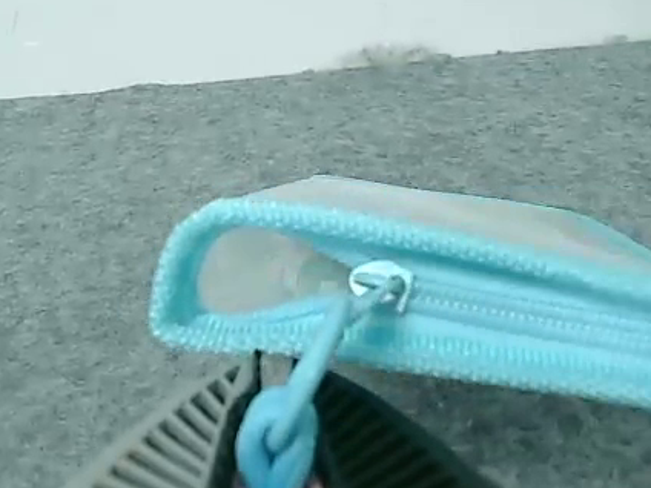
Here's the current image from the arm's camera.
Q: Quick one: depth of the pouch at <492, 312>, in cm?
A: ~11.9 centimeters
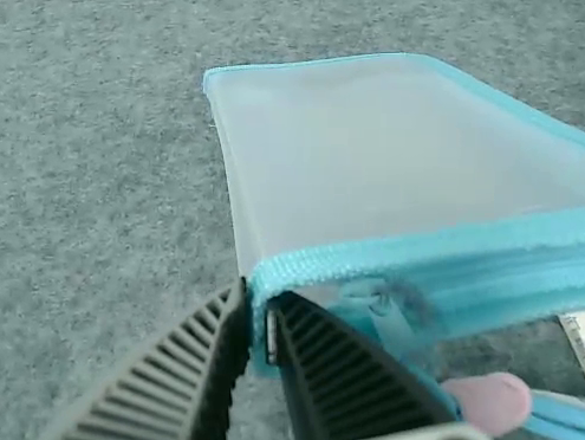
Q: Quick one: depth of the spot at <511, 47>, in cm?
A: ~32.3 centimeters
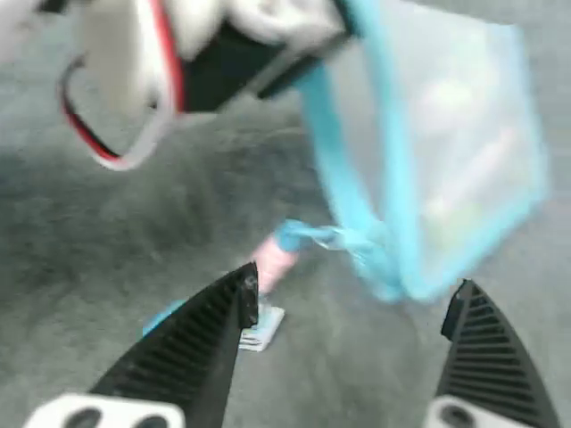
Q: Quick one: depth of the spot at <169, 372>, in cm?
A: ~8.6 centimeters
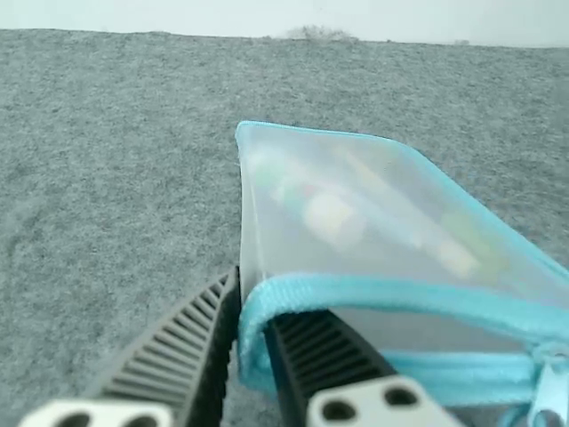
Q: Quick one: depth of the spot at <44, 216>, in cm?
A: ~24.5 centimeters
